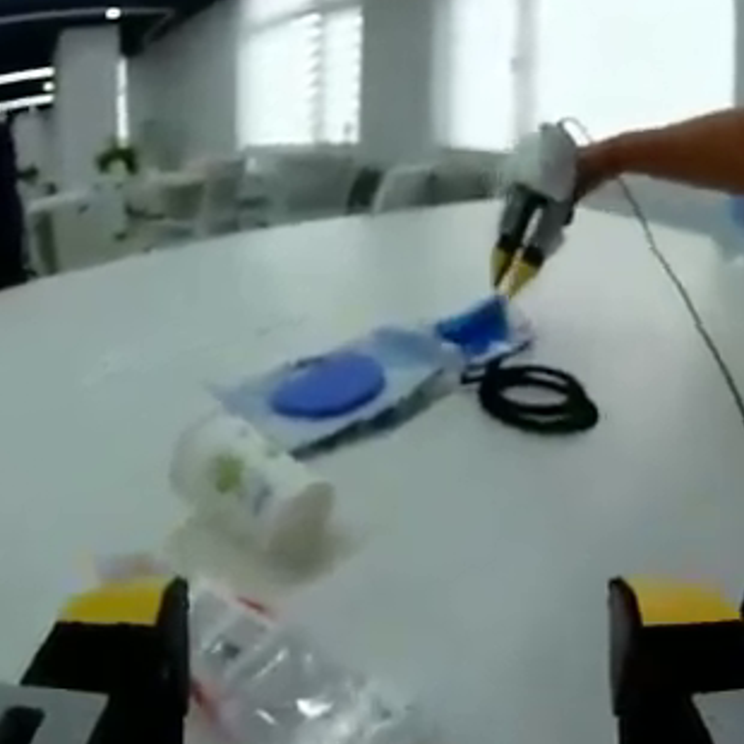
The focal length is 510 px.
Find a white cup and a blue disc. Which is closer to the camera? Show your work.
White cup: at (234, 476), depth ≈ 27.0 cm
Blue disc: at (322, 387), depth ≈ 45.0 cm
Comparison: 27.0 < 45.0
Closer: white cup
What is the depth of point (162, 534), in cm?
29.2
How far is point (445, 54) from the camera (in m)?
2.583
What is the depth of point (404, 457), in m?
0.381
